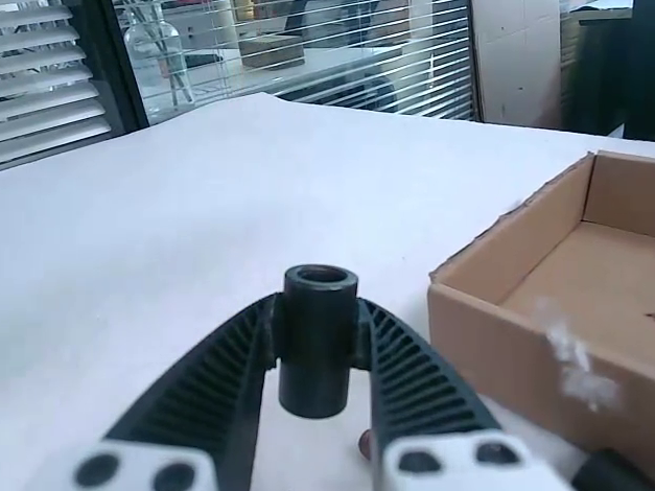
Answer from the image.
Input: The black sleeve at column 317, row 359 nearer to the lens than the point at column 233, row 235? Answer yes or no.
Output: Yes.
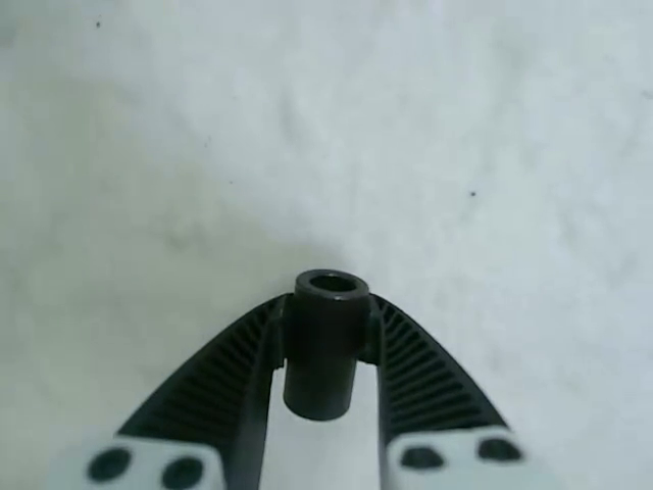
Input: The point at column 618, row 391 nearer to the lens than the sleeve at column 324, row 352? Answer yes or no.
Output: No.
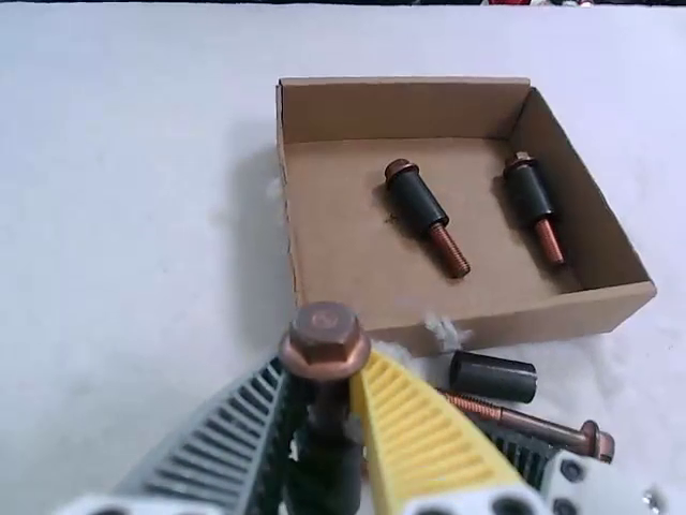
Input: The point at column 152, row 38 nearer to the lens than the cardboard box at column 407, row 107? Answer yes or no.
Output: No.
